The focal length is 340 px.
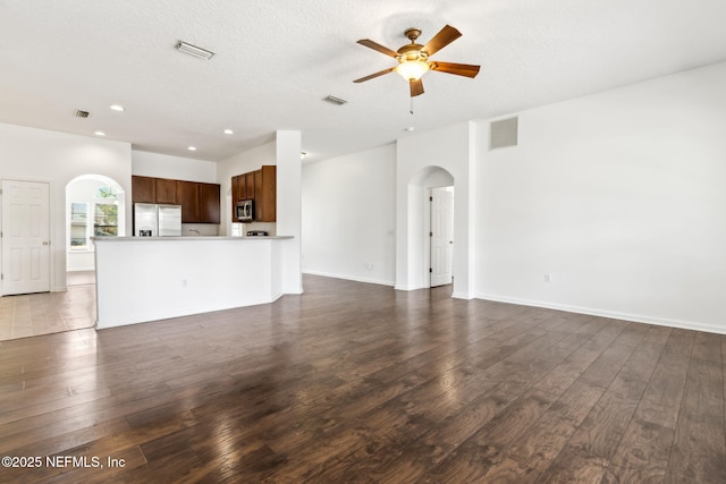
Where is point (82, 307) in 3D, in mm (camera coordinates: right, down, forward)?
(-4353, 1020, 5195)

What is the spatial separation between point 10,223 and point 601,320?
9985 millimetres

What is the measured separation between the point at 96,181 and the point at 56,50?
7656 millimetres

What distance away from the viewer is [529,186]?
5.40 meters

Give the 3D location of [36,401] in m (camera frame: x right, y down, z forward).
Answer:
(-2.26, 1.11, 2.32)

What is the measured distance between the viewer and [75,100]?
489 cm

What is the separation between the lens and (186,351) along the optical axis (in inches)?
130

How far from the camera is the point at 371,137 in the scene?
6.91 m

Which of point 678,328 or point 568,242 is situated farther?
point 568,242

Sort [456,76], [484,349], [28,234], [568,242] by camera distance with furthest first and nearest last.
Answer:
[28,234] > [568,242] > [456,76] > [484,349]

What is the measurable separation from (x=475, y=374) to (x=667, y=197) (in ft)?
11.9

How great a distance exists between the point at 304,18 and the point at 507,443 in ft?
11.8

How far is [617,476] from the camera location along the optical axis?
164 cm

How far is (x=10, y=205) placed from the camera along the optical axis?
6.16 metres

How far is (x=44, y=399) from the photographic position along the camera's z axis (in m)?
2.35

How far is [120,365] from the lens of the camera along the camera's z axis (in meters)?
2.97

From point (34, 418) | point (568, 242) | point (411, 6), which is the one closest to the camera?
point (34, 418)

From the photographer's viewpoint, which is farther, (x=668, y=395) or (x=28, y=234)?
(x=28, y=234)

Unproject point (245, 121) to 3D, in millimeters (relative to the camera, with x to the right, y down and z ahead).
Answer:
(-2045, -2094, 5836)

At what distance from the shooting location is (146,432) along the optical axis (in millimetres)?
1974

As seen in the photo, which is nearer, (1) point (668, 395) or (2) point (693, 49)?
(1) point (668, 395)

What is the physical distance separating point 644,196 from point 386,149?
4741 mm

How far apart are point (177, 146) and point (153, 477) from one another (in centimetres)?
752
